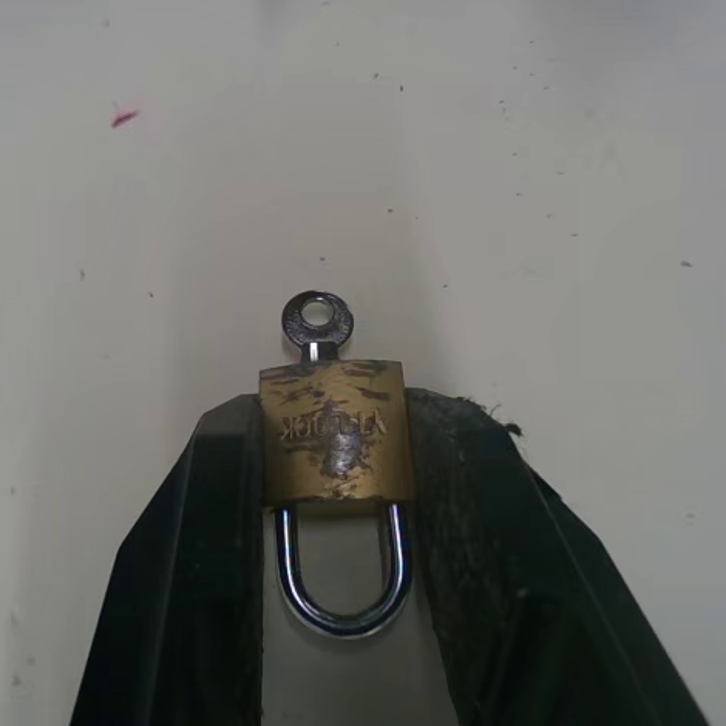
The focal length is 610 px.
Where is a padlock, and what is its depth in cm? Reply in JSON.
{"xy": [335, 431], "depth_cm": 9.1}
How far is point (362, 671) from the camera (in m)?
0.091
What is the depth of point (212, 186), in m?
0.130
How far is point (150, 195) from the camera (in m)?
0.132
